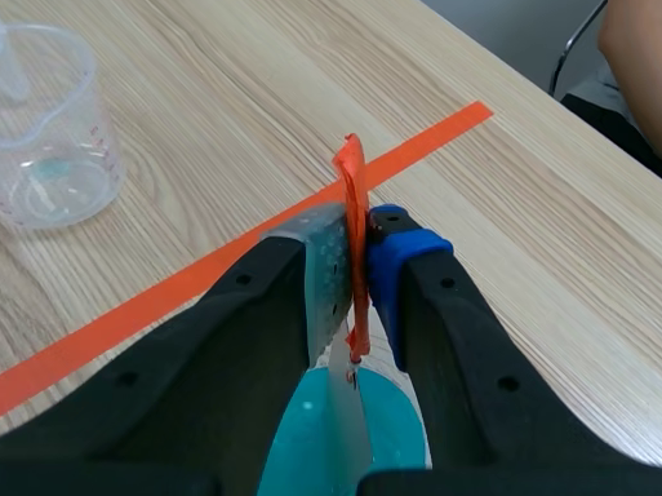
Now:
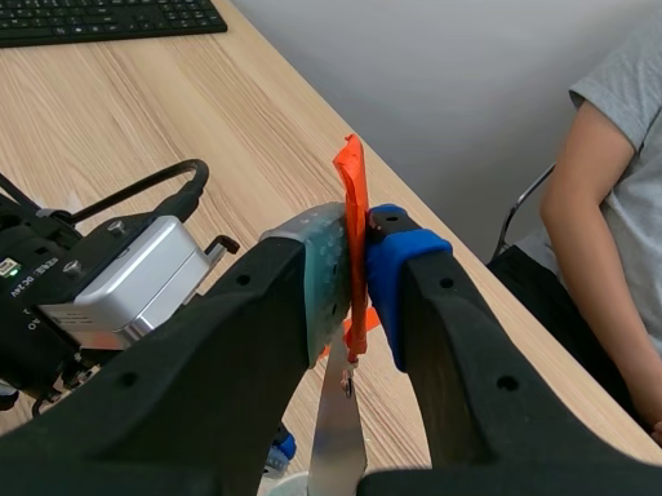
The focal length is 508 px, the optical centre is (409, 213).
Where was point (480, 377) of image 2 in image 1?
on the gripper
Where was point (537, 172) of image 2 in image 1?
[584, 17]
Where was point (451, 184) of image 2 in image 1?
[485, 47]
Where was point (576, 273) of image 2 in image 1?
[649, 105]
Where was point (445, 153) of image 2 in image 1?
[475, 8]
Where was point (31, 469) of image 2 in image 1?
on the gripper
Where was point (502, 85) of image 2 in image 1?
out of view
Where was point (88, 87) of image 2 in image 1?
out of view
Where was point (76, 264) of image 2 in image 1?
out of view
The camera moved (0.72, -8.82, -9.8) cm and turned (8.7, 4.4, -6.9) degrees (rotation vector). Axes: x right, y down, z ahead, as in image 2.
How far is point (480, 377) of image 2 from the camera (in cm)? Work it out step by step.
Match in image 1: it moves with the camera, so can't triangulate
Depth by eye ≈ 6.8 cm
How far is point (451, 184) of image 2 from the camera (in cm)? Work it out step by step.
Match in image 1: (485, 47)
Lens distortion: small
Without the rotation = (485, 47) rotated by (-8.7, -4.4, 6.9) degrees = (458, 137)
Disparity in y = 137 - 184 = -47 px
Pixels from centre = 137 - 213 = -76 px
Depth = (focal length · move down - pixels from centre · move ahead) / disparity = (508 · (-8.82) - (-76) · (-9.8)) / (-47) = (-4480.56 - 744.8) / (-47) = -5225.36 / (-47) = 111.2 cm
